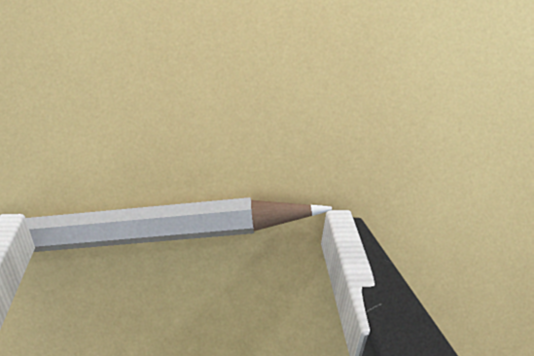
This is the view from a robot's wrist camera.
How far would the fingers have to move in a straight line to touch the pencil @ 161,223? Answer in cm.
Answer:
0.4 cm
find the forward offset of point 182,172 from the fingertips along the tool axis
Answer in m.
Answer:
0.014 m
